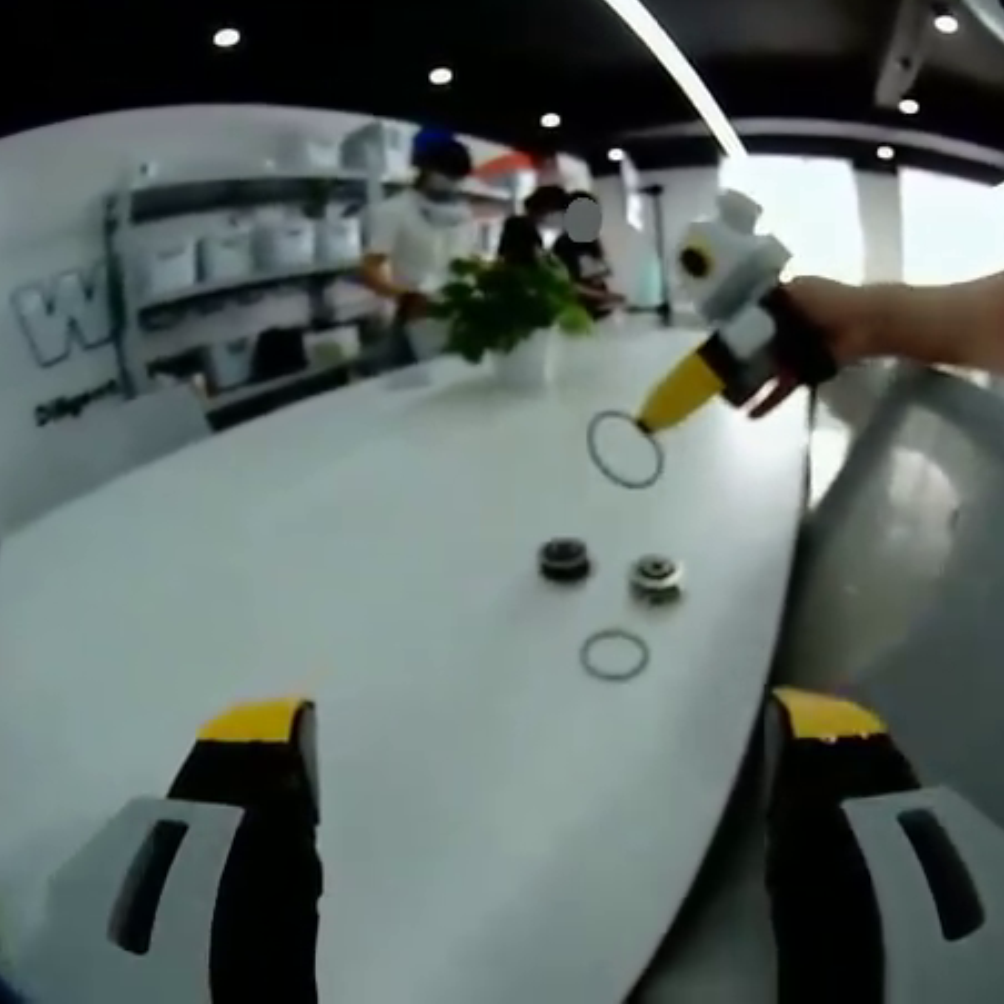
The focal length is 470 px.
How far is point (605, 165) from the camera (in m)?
4.56
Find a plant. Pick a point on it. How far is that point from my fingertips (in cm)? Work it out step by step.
Where the fingertips would meet: pixel (543, 703), depth ~ 11.6 cm
Plant: pixel (498, 303), depth ~ 92.0 cm
Ahead = object depth - fingertip depth = 92.0 - 11.6 = 80.4 cm
Right of the fingertips ~ -6.7 cm
Down from the fingertips ~ -42.6 cm
Straight-line distance = sqrt(ahead**2 + right**2 + down**2) = sqrt(80.4**2 + (-6.7)**2 + (-42.6)**2) = 91.2 cm
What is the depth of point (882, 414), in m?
0.33
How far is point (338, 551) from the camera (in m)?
0.44
